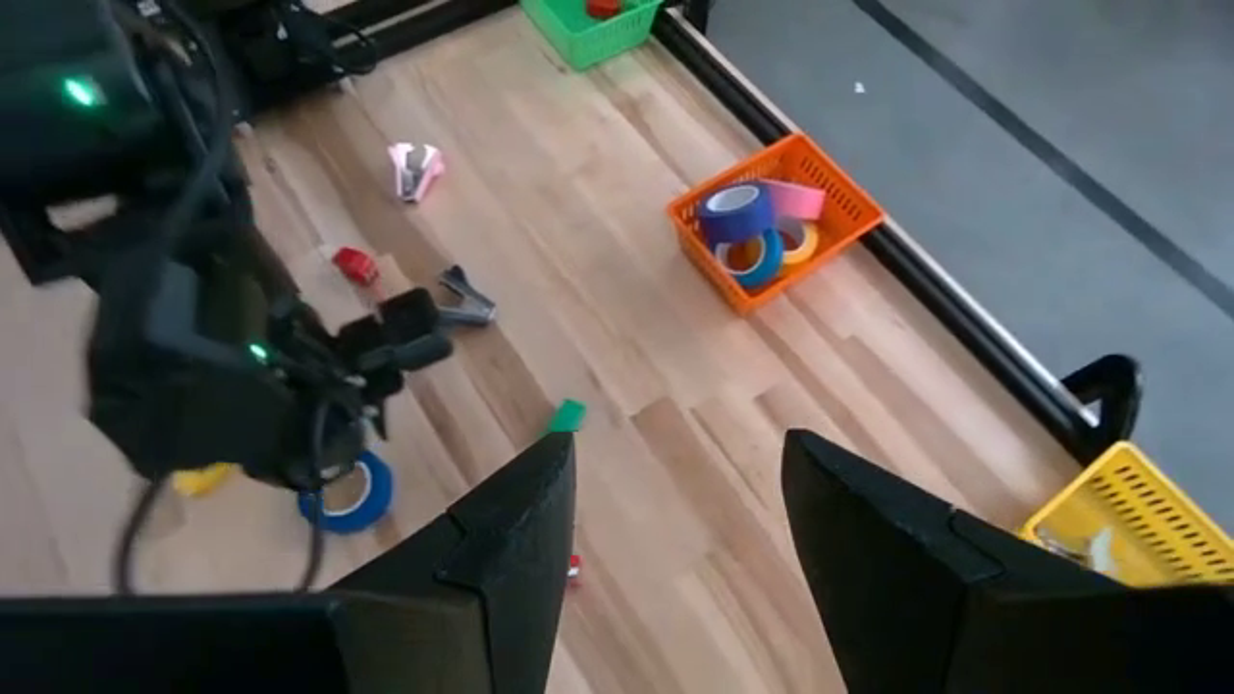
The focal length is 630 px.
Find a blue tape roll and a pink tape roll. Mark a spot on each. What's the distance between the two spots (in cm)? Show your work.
Blue tape roll: pixel (735, 213), depth ≈ 49.4 cm
Pink tape roll: pixel (795, 199), depth ≈ 53.4 cm
Difference across the image ≈ 6.2 cm
Depth difference = 53.4 - 49.4 = 4.0 cm
Straight-line distance = √(difference across the image² + depth difference²) = √(6.2² + 4.0²) = 7.4 cm
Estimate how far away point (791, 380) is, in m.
0.52
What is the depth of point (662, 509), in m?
0.47
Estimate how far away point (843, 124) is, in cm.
177.4
